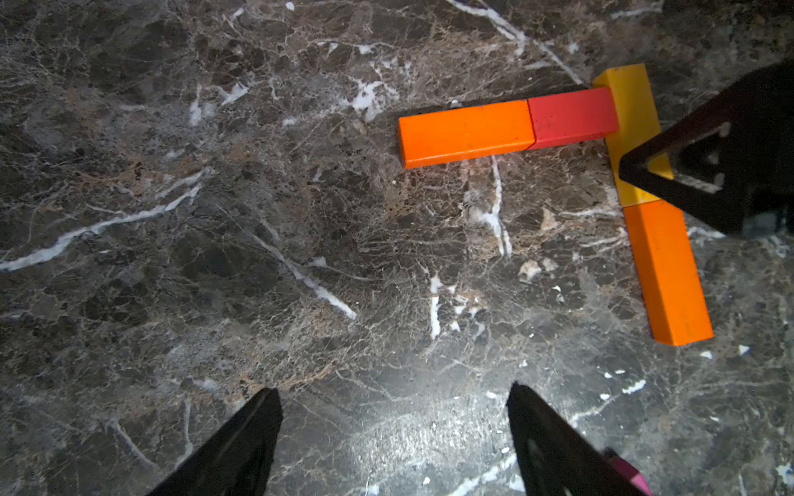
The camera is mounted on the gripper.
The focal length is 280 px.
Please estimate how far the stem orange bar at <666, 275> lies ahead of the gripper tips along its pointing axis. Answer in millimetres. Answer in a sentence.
In the pointing direction, the distance still to close between the jaws and the stem orange bar at <666, 275> is 94 millimetres.
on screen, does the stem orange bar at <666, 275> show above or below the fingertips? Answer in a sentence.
The stem orange bar at <666, 275> appears above the fingertips in the 2D image.
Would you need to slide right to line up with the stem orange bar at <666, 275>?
Yes.
